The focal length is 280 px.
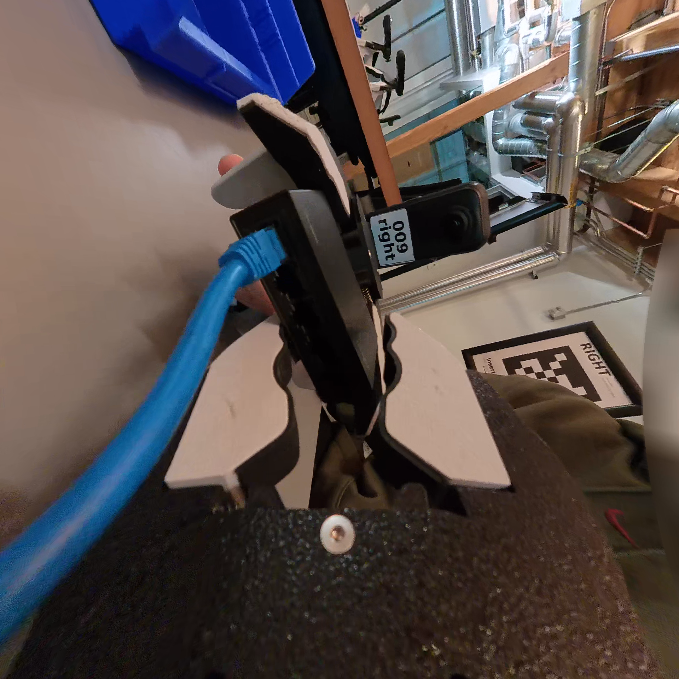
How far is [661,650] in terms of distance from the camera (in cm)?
19.3

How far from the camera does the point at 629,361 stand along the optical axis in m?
2.462

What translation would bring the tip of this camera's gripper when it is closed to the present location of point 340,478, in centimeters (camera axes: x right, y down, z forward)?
(0.1, 16.4, 17.2)

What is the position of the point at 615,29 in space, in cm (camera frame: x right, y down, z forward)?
(257.2, -288.1, 265.1)

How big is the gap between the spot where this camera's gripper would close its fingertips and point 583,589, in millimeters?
117

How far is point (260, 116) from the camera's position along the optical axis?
0.295ft

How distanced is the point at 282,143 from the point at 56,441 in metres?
0.144

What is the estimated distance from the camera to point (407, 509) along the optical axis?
0.056m

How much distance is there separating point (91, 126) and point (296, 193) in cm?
16.2

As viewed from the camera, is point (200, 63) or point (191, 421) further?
point (200, 63)

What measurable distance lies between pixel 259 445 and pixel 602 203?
453.1 centimetres

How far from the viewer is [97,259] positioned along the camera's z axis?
14.7 cm

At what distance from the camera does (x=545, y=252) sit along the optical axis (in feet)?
11.552

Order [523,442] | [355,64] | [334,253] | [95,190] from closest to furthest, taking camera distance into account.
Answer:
[523,442], [334,253], [95,190], [355,64]

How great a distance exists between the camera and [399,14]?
4.306 m

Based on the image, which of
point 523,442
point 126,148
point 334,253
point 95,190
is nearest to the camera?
point 523,442

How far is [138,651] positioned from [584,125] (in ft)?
13.681

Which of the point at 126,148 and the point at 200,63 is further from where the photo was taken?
the point at 200,63

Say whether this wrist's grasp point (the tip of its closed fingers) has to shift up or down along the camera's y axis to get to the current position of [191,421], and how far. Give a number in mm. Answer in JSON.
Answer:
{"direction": "down", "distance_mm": 32}

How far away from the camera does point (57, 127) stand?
0.480 ft

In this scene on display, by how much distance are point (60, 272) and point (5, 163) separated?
1.89 inches

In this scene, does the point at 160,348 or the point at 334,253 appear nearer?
the point at 334,253

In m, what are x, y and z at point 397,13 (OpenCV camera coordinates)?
(0.871, -4.915, 4.291)

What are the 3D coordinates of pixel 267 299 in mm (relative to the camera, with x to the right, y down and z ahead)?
(-47, -26, 186)

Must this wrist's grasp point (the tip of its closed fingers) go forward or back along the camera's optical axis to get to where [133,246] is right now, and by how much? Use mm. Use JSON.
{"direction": "forward", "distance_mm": 24}

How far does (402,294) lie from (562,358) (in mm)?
3564

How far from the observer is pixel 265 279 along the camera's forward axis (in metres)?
0.104
